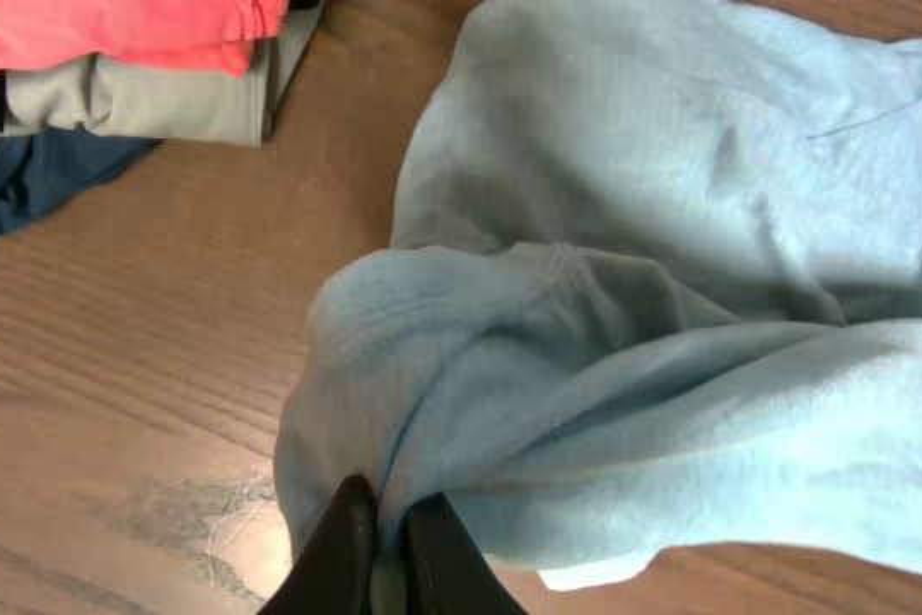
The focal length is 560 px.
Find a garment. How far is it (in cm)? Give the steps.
Position in the image: (122, 99)
Edge pixels: (12, 134), (292, 74)
Apparent size = sqrt((292 - 12)**2 + (134 - 74)**2) = 286 px
Physical size ~ 11.0 cm
Depth = focal length * physical size / apparent size = 560 * 11.0 / 286 = 21.5 cm
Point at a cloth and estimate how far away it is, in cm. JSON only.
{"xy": [665, 327], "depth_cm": 21.8}
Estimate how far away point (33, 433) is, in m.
0.238
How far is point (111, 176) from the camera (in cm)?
23.7
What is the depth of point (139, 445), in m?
0.237
